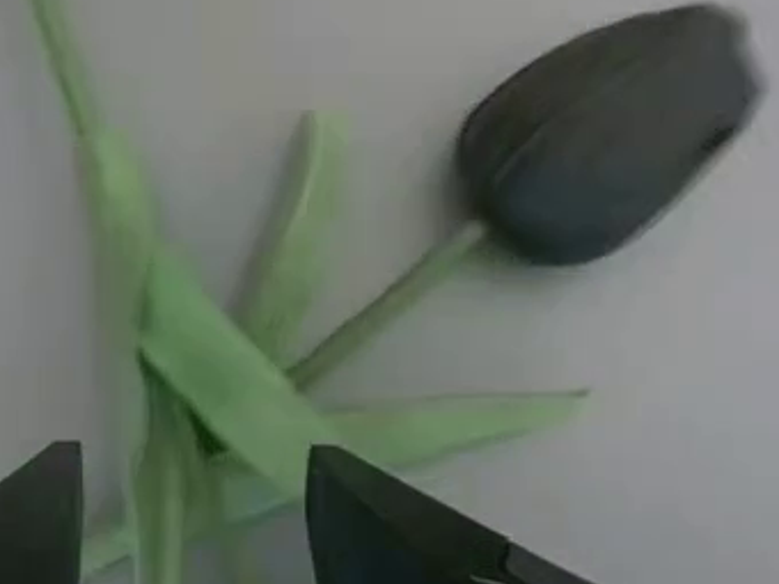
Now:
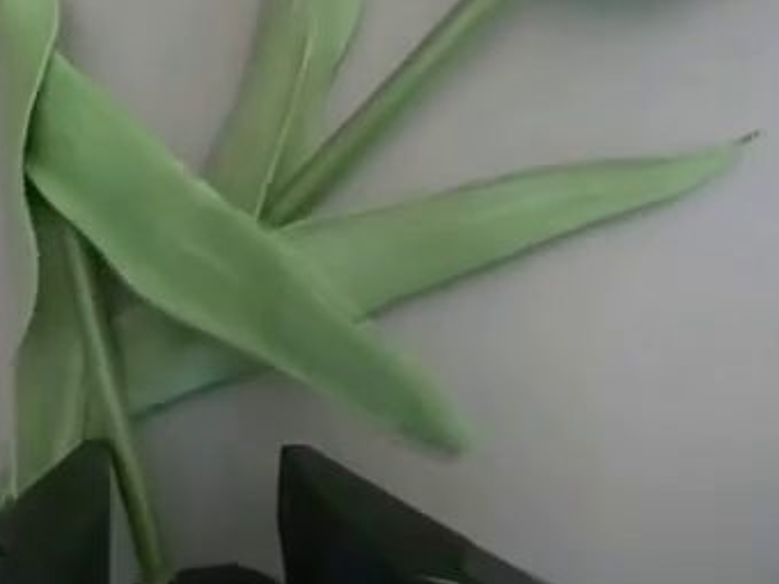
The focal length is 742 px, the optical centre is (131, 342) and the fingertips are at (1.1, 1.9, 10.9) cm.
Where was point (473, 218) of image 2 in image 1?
[411, 424]
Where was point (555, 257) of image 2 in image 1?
[459, 465]
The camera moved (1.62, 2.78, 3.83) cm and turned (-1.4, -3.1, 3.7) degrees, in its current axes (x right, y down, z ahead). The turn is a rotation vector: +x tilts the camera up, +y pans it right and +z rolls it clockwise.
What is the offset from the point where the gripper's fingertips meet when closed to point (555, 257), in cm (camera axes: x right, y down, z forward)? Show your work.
In image 1: (459, 465)
Lens distortion: small
Without the rotation = (459, 465) rotated by (1.4, 3.1, -3.7) degrees = (514, 426)
Parallax in y = 426 − 257 = 169 px
Pixels from centre = 426 − 342 = 84 px
Depth = (focal length × move down − pixels from centre × move ahead) / parallax = (742 × 2.78 − 84 × 3.83) / 169 = (2062.76 − 321.72) / 169 = 1741.04 / 169 = 10.3 cm
Right of the camera = (x − centre x) × depth / focal length = (555 − 131) × 10.3 / 742 = 5.9 cm
Down from the camera = (y − centre y) × depth / focal length = (257 − 342) × 10.3 / 742 = -1.2 cm
Offset = (right, down, depth) − fingertips = (5.9, -1.2, 10.3) − (1.1, 1.9, 10.9) = (4.8, -3.1, -0.6) cm
Between the fingers? no
